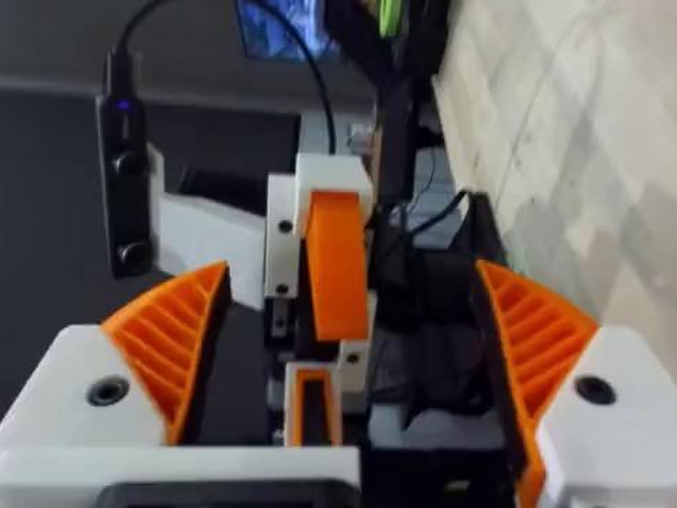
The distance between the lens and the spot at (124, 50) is 0.32m.
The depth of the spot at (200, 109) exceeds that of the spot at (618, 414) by 3.11m.
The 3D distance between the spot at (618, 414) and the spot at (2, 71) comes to 3.75m.
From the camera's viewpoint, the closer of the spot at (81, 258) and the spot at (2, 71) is the spot at (81, 258).
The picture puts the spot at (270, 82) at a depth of 3.27m.
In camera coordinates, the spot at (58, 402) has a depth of 0.12m.
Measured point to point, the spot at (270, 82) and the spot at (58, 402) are 3.37m apart.
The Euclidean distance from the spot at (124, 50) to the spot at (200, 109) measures 3.09m.
